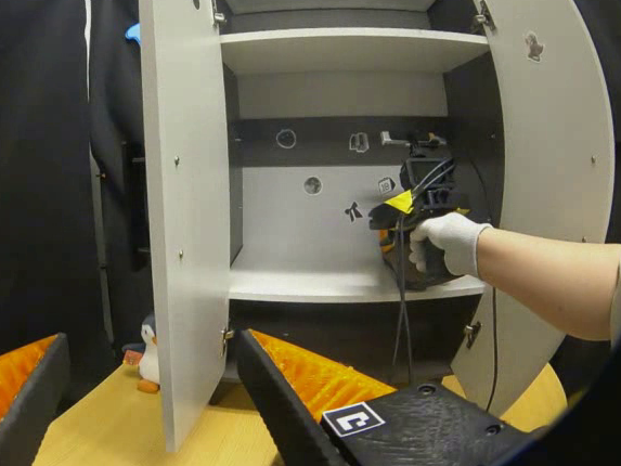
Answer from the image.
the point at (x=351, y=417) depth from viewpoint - 8.8 cm
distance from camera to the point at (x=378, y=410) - 9.0 cm
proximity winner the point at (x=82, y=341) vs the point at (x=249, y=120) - the point at (x=249, y=120)
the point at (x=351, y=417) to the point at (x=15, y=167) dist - 91.8 cm
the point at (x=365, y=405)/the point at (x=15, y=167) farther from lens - the point at (x=15, y=167)
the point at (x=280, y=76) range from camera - 67.1 cm
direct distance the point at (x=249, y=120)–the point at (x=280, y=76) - 13.0 cm
